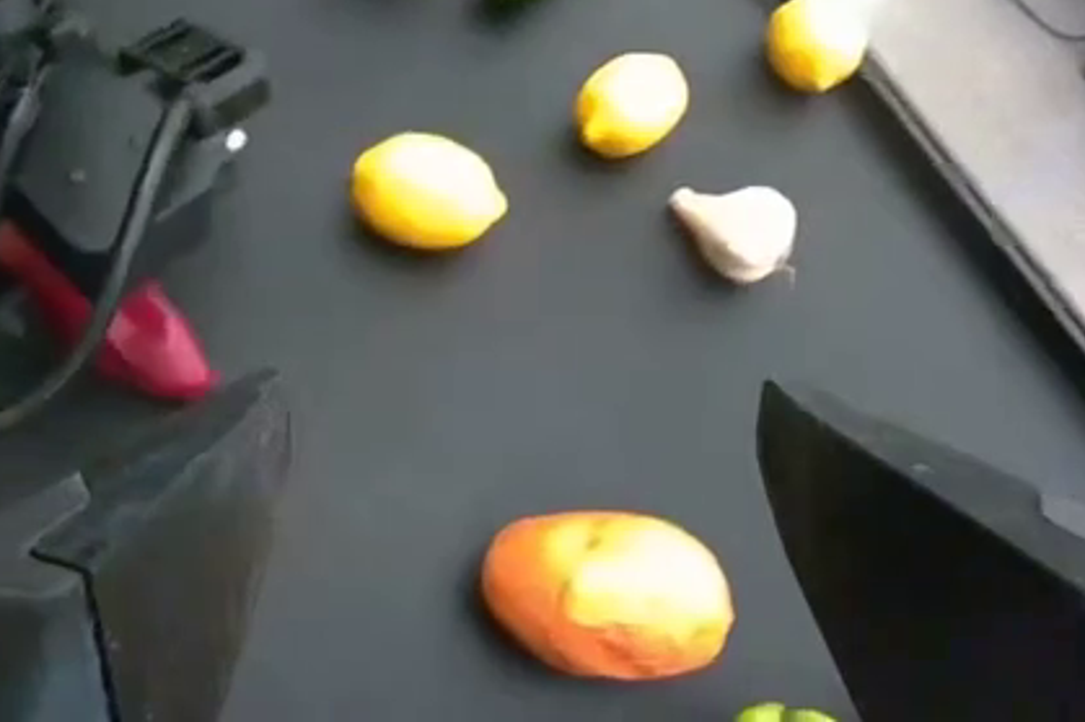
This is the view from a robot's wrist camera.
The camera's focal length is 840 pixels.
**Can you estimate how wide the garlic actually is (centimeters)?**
4.9

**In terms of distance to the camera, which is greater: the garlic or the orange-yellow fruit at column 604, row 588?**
garlic

